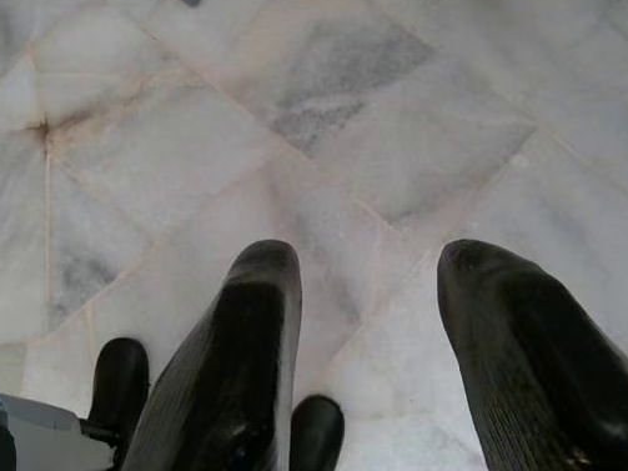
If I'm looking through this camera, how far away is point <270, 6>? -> 31.2 in.
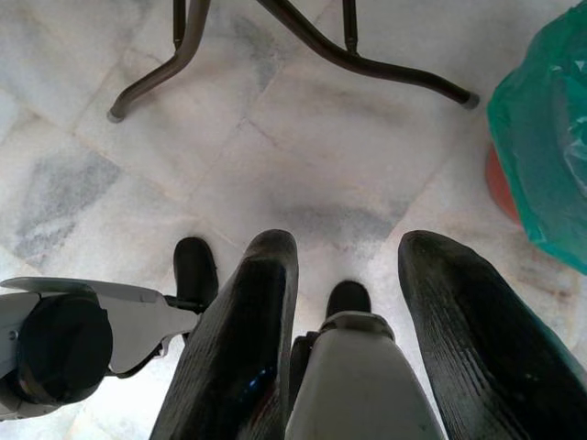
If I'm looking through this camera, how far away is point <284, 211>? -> 25.6 in.
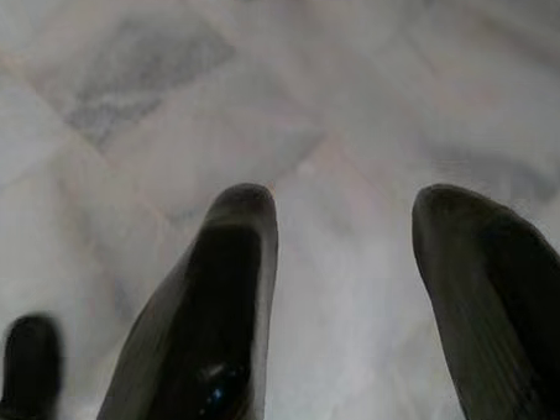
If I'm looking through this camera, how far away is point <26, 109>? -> 28.1 in.
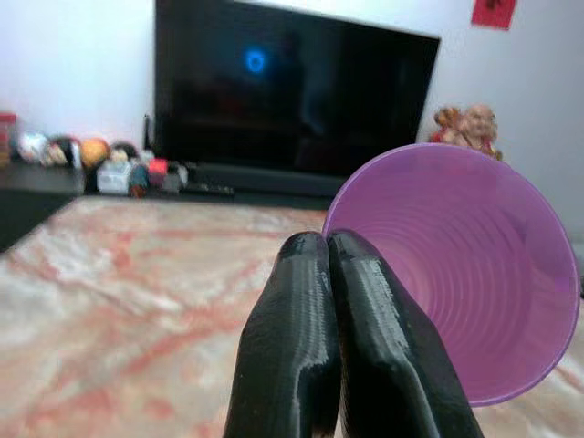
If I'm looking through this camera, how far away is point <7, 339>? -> 14.1 in.
